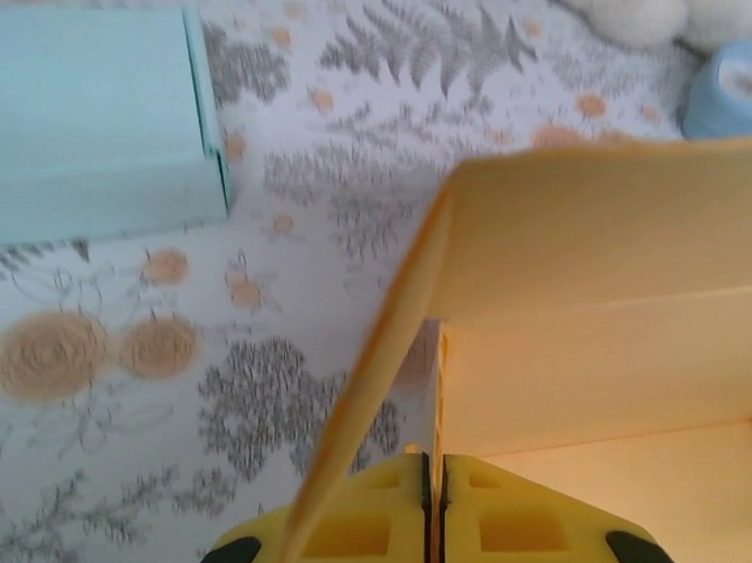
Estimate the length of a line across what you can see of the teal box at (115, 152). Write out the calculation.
True size ≈ 10.9 cm
Endpoints: (115, 11), (115, 234)
Size in the image = 234 - 11 = 223 px
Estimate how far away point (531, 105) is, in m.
0.337
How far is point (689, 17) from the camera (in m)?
0.368
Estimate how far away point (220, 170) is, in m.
0.227
